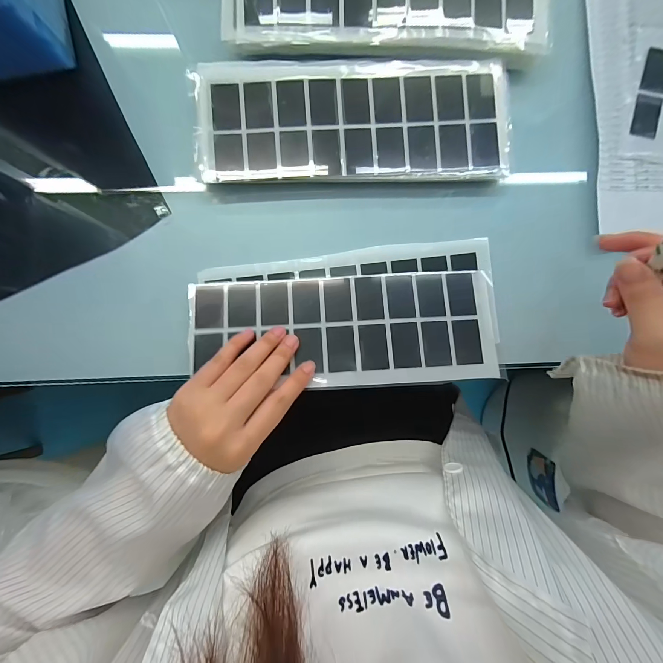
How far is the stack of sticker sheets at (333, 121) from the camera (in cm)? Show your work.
Opposite edges: (196, 123), (510, 121)
Physical size ≈ 28.4 cm
Size in the image = √((510 - 196)² + (123 - 121)²) = 314 px
Focal length ≈ 300 px
Depth = focal length × physical size / size in the image = 300 × 28.4 / 314 = 27.1 cm
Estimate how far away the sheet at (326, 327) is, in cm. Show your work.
Opposite edges: (191, 337), (494, 322)
Physical size ≈ 27.3 cm
Size in the image = √((494 - 191)² + (337 - 322)²) = 303 px
Depth = focal length × physical size / size in the image = 300 × 27.3 / 303 = 27.0 cm
